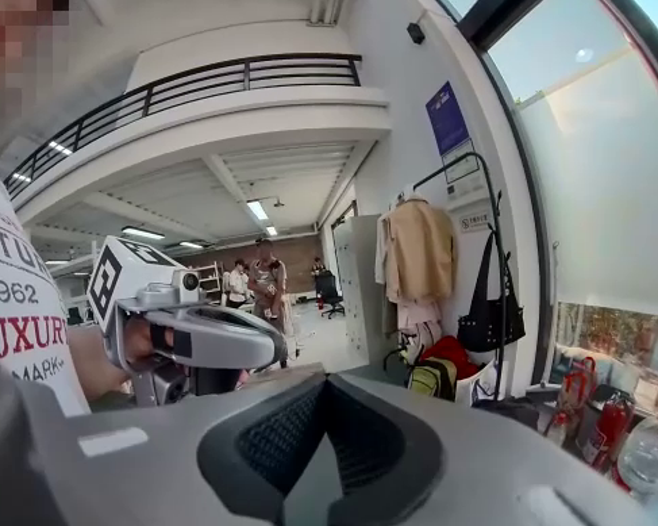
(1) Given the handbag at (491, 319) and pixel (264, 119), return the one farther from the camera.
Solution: pixel (264, 119)
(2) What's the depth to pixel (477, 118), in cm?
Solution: 91.8 centimeters
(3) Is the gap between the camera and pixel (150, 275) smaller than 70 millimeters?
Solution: no
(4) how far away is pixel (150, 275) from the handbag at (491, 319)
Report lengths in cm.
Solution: 121.3 centimeters
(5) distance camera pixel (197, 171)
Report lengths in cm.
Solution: 256.5 centimeters
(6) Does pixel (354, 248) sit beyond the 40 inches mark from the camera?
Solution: yes
